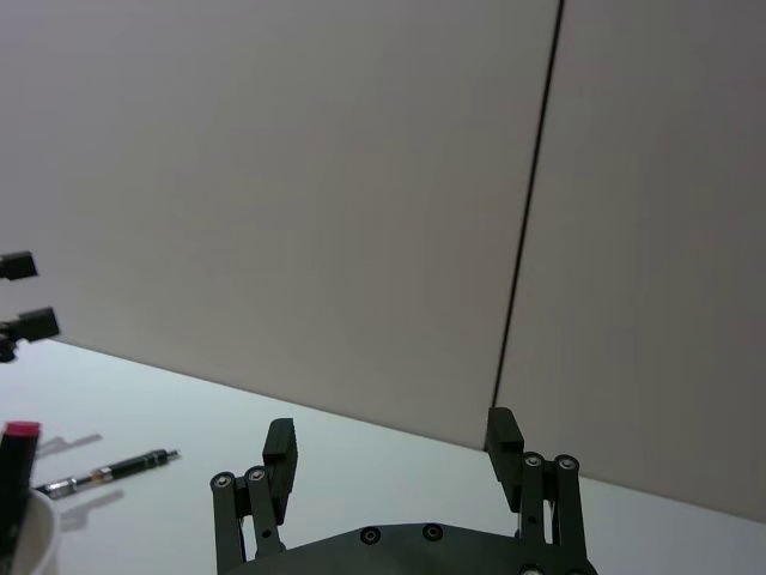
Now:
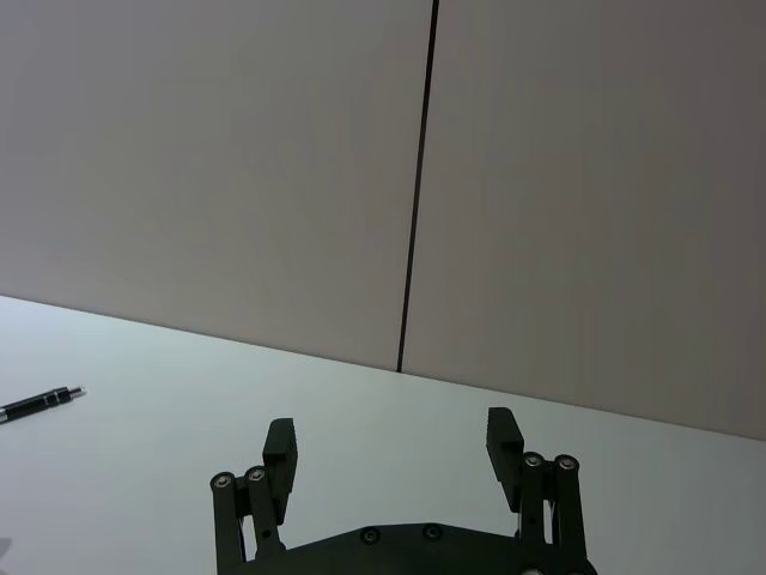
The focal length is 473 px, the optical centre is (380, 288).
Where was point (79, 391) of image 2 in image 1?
[175, 454]
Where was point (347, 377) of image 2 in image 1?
[433, 456]
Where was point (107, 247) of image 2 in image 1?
[205, 312]
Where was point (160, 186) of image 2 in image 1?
[263, 258]
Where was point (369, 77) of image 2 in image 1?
[475, 166]
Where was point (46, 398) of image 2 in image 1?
[146, 460]
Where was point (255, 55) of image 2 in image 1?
[367, 145]
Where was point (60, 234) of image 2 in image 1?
[163, 298]
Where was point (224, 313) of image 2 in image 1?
[310, 381]
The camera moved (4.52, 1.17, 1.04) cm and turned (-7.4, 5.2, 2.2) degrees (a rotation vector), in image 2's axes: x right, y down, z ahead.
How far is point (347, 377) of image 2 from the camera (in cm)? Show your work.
Same point in image 1: (433, 456)
Lens distortion: small
Corrected for the turn = (433, 456) rotated by (7.4, -5.2, -2.2) degrees = (394, 388)
Shift in x = 394 - 347 = 47 px
Pixels from centre = 394 - 380 = 14 px
Depth = (focal length * move right - pixels from centre * move ahead) / shift = (473 * 4.52 - 14 * 1.04) / 47 = (2137.96 - 14.56) / 47 = 2123.4 / 47 = 45.2 cm
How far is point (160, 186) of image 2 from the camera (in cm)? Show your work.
Same point in image 1: (263, 258)
Lens distortion: small
Corrected for the turn = (263, 258) rotated by (7.4, -5.2, -2.2) degrees = (212, 200)
Shift in x = 212 - 160 = 52 px
Pixels from centre = 212 - 380 = -168 px
Depth = (focal length * move right - pixels from centre * move ahead) / shift = (473 * 4.52 - (-168) * 1.04) / 52 = (2137.96 - (-174.72)) / 52 = 2312.68 / 52 = 44.5 cm
